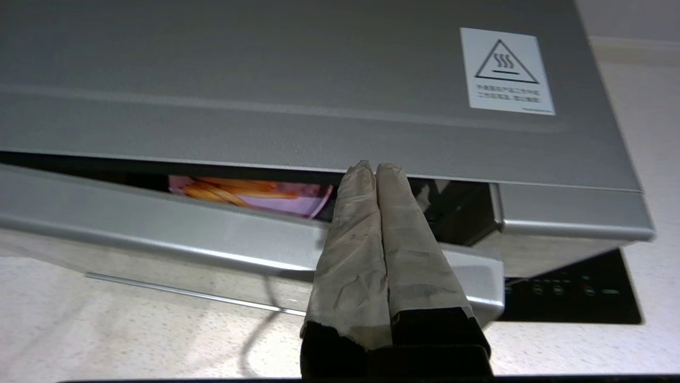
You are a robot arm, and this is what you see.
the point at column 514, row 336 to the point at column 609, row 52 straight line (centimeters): 53
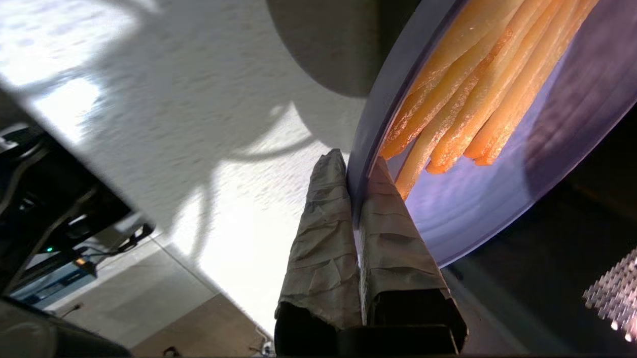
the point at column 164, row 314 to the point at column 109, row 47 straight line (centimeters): 185
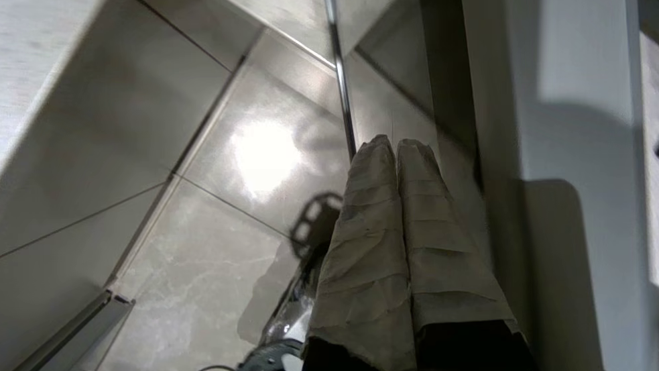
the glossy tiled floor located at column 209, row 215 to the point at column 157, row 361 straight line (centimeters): 46
